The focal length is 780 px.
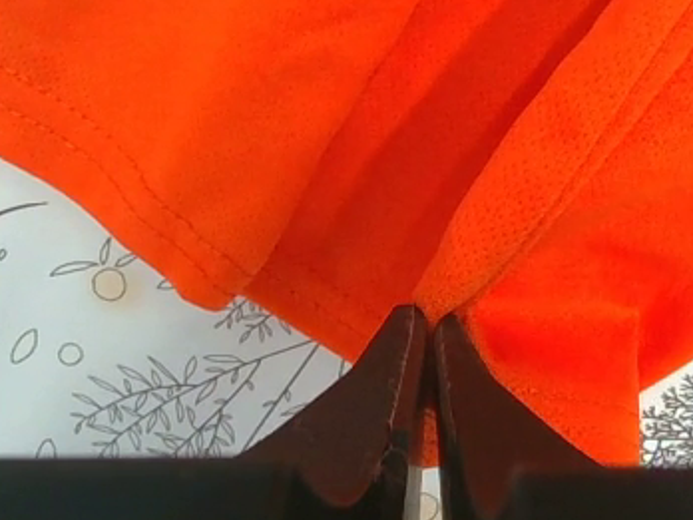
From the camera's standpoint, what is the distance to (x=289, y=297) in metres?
0.183

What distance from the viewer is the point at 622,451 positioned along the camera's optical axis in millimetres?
167

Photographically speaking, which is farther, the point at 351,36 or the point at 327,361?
the point at 327,361

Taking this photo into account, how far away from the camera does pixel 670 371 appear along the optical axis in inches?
7.04

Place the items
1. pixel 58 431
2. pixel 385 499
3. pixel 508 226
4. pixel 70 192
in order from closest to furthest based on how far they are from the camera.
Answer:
pixel 385 499, pixel 508 226, pixel 70 192, pixel 58 431

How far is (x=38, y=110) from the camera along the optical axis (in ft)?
0.557

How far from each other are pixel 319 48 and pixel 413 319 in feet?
0.184

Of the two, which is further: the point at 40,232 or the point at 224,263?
the point at 40,232

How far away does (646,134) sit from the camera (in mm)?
160

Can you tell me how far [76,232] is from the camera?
0.188 metres

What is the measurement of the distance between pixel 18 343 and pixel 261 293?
0.065 m

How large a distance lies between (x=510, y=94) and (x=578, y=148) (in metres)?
0.022

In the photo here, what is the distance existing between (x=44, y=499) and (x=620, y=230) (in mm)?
153

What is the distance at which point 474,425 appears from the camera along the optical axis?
0.089 metres

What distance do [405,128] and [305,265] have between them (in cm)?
4.0

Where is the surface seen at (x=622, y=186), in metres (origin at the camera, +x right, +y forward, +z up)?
(0.060, 0.163, 0.016)

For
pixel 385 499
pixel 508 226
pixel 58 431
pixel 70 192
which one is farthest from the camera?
pixel 58 431

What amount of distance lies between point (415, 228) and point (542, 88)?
0.144 ft

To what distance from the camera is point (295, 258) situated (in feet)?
0.597

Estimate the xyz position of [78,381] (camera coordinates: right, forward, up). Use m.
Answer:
(-0.066, 0.203, -0.030)

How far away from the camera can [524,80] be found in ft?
0.529

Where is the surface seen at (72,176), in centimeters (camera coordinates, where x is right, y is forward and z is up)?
(-5.8, 17.4, 1.8)
